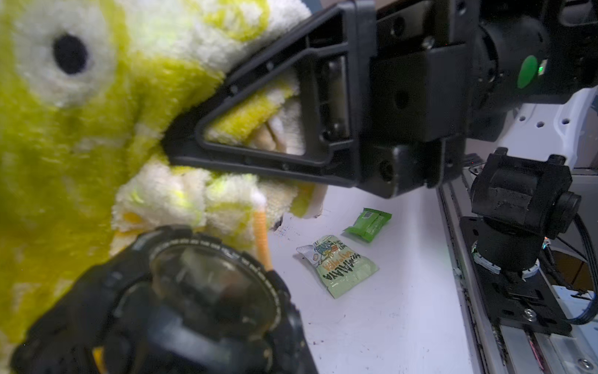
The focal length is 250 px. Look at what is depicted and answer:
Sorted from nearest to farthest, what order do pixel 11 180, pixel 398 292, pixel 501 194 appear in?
1. pixel 11 180
2. pixel 501 194
3. pixel 398 292

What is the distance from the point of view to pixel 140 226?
8.8 cm

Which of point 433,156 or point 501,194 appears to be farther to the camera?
point 501,194

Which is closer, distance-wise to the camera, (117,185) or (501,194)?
(117,185)

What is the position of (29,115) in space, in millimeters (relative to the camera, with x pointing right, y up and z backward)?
(-73, 18, -61)

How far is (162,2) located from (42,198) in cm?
7.0

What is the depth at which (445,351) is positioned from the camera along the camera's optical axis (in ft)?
0.936

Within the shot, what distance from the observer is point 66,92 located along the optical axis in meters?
0.063

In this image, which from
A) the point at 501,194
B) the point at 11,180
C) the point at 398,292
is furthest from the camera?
the point at 398,292

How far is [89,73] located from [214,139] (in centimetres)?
4.0

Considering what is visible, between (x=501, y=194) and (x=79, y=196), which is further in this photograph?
(x=501, y=194)

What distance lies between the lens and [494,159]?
31.8 cm

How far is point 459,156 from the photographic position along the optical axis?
9.7cm

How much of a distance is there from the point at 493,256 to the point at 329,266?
0.218 meters

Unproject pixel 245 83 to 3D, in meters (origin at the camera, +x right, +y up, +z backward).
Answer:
(-0.020, 0.035, -0.089)

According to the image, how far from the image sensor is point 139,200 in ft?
0.265

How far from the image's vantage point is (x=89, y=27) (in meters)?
0.061

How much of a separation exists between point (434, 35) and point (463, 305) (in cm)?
35.1

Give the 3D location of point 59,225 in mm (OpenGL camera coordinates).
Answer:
(-85, -13, -80)

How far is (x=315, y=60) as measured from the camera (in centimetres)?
9.4

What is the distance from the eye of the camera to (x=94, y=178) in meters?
0.078

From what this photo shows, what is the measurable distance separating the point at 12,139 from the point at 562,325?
45.6 centimetres

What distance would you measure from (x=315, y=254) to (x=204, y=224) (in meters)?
0.339
